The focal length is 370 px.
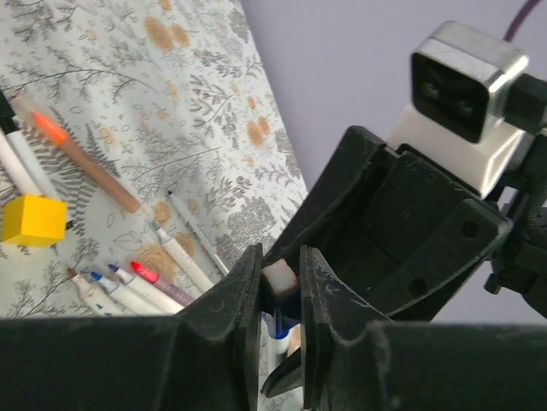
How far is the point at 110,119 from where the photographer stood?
1.074 feet

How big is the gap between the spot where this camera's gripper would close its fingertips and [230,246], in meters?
0.277

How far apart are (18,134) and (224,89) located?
0.296 metres

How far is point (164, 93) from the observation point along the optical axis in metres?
0.397

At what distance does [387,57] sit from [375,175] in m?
0.450

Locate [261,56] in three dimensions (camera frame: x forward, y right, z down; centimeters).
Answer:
(65.0, -2.0, -26.3)

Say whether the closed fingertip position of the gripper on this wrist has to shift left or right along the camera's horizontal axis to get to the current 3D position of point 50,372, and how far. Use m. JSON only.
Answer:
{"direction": "left", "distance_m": 0.024}

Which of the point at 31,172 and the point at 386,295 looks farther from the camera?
the point at 31,172

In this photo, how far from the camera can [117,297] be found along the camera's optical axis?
0.908ft

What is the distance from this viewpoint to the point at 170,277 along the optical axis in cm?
33.3

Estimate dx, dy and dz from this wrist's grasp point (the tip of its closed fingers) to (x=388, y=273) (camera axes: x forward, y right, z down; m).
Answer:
(0.039, 0.054, 0.015)

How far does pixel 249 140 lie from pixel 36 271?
0.334 m

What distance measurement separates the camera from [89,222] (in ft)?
0.931

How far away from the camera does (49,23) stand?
303 millimetres

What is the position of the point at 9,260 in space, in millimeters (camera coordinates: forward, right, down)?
(232, -162, 34)

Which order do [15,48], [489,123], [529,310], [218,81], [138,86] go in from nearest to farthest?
[489,123], [15,48], [138,86], [218,81], [529,310]

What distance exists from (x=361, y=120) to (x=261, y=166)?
0.196 meters

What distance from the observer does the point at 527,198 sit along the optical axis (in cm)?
22.1

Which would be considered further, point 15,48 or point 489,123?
point 15,48

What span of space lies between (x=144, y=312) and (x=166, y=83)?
244 mm

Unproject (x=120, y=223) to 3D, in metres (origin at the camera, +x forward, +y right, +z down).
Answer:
(0.306, -0.125, 0.015)

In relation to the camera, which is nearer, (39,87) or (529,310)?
(39,87)

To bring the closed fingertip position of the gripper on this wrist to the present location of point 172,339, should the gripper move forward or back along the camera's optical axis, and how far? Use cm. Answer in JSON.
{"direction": "back", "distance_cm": 11.4}

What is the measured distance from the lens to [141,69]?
1.235ft

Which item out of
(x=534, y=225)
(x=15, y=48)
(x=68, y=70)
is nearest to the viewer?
(x=534, y=225)

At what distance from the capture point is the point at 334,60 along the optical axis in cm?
60.1

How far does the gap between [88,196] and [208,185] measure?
0.480 feet
